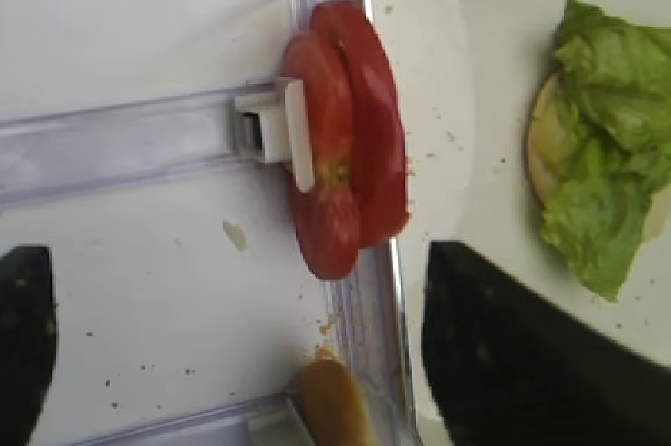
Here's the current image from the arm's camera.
### Is it false that the tray at pixel (465, 6) sits right of the photo's centre?
no

### Seen through the front of a slide of this image, which side holds the tray at pixel (465, 6), right or left?
right

